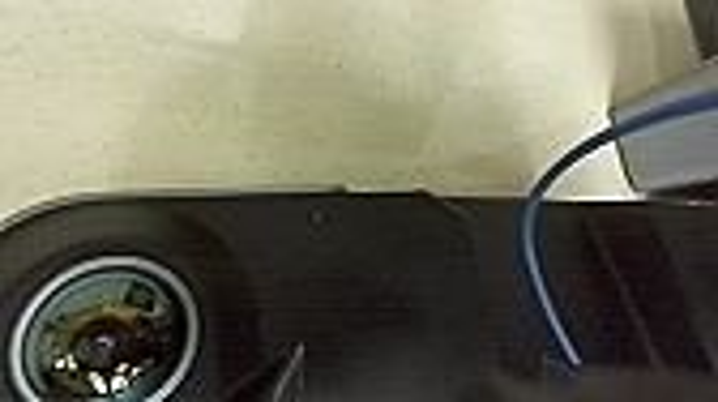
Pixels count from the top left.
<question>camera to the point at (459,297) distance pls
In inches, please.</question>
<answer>8.0 inches</answer>
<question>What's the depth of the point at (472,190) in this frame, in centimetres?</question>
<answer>60.8 centimetres</answer>
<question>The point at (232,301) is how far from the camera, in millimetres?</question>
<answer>156 millimetres</answer>
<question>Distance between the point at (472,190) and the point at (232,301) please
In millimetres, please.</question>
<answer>509 millimetres</answer>
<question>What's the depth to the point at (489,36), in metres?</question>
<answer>0.712 metres</answer>
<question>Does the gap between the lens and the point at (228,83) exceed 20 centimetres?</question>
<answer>yes</answer>
